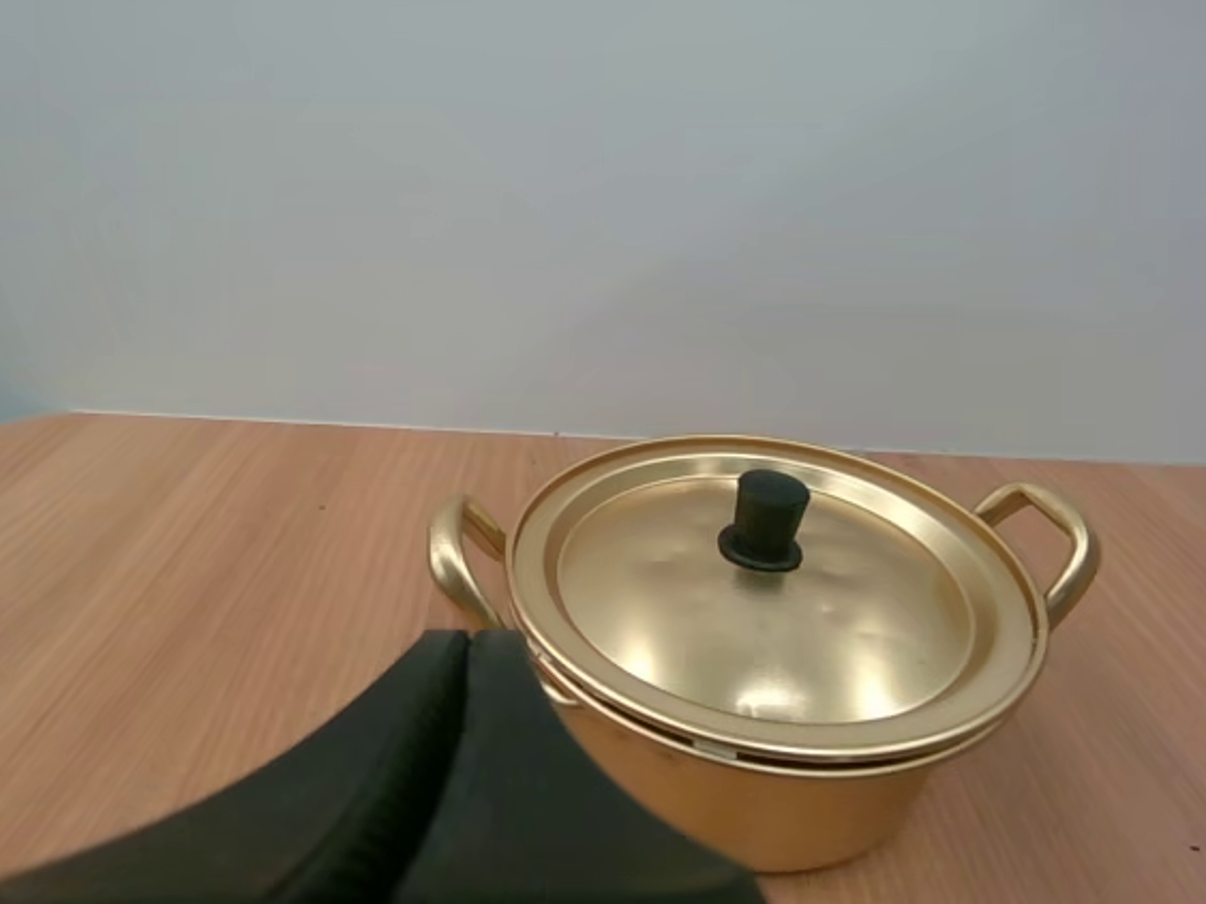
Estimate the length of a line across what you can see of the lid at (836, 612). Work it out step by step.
Actual size: about 16.2 cm
Edge pixels: (511, 548), (1042, 654)
Size in the image = sqrt((1042 - 511)^2 + (654 - 548)^2) = 541 px
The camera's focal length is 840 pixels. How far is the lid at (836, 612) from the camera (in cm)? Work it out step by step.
Distance = focal length * actual size / size in the image = 840 * 16.2 / 541 = 25.2 cm
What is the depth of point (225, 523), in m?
0.417
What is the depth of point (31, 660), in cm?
32.9
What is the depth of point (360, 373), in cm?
49.3
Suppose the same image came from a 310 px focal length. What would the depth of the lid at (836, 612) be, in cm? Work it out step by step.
Distance = focal length * actual size / size in the image = 310 * 16.2 / 541 = 9.3 cm
